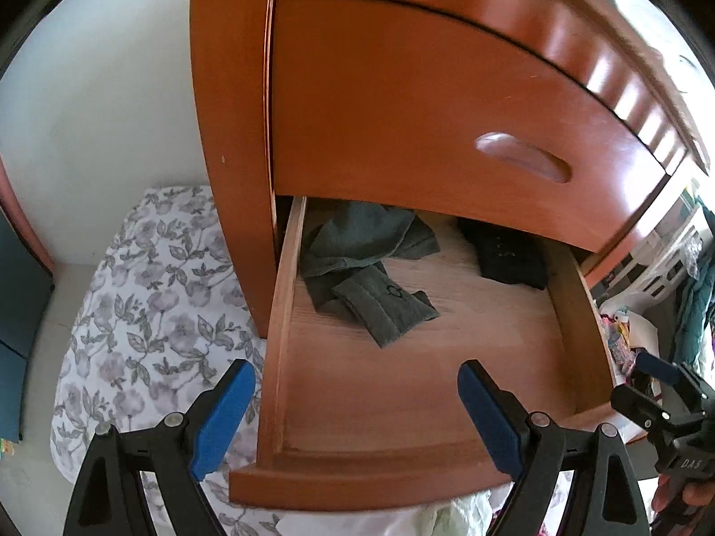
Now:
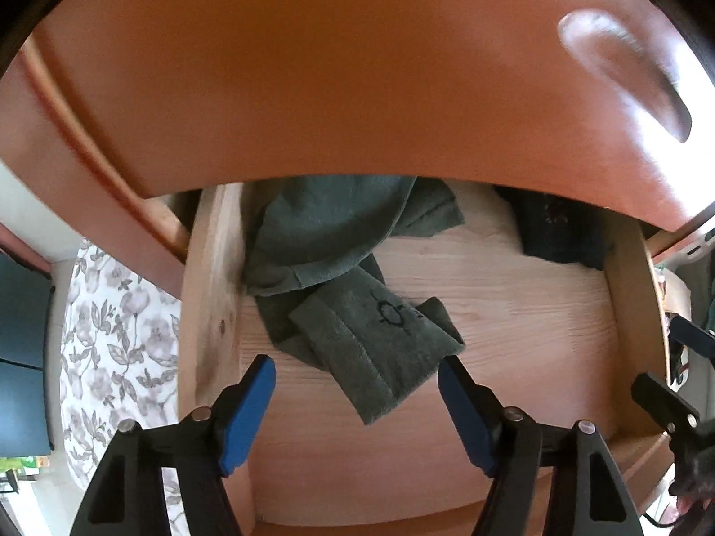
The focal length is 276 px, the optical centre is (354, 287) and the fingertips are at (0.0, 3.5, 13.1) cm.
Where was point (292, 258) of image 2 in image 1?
[338, 254]
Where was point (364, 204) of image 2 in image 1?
[378, 235]
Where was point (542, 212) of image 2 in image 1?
[495, 249]
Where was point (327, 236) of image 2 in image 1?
[357, 248]
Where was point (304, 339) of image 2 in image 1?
[341, 300]
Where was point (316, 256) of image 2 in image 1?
[352, 255]
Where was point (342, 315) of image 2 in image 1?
[366, 288]
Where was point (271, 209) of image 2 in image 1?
[325, 228]
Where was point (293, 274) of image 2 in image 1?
[342, 259]
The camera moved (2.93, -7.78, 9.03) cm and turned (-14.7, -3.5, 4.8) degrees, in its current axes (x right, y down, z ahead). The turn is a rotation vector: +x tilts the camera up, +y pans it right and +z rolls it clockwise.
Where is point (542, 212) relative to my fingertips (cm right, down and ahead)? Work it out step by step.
Same point in image 1: (495, 249)
Lens distortion: too large to triangulate
Depth ≈ 19.2 cm
Right of the camera ≈ 16.3 cm
Down from the camera ≈ -6.5 cm
From the fingertips = (right, down, depth) - fingertips = (16.3, -6.5, 19.2) - (0.0, 3.5, 13.1) = (16.3, -10.0, 6.1) cm
Between the fingers? no
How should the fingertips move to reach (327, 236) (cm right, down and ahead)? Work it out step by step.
Same point in image 1: (357, 248)
Lens distortion: small
Corrected for the turn = (357, 248) rotated by (14.7, 3.5, -4.8) degrees = (368, 170)
Parallax in y = 170 - 236 = -66 px
Pixels from centre = 170 - 287 = -117 px
Depth = (focal length · move down - pixels from centre · move ahead) / parallax = (276 · (-7.78) - (-117) · 9.03) / (-66) = (-2147.28 - (-1056.51)) / (-66) = -1090.77 / (-66) = 16.5 cm
Right of the camera = (x - centre x) · depth / focal length = (327 - 354) · 16.5 / 276 = -1.6 cm
Down from the camera = (y - centre y) · depth / focal length = (236 - 287) · 16.5 / 276 = -3.0 cm
From the fingertips = (right, down, depth) - fingertips = (-1.6, -3.0, 16.5) - (0.0, 3.5, 13.1) = (-1.6, -6.5, 3.4) cm
Between the fingers? no
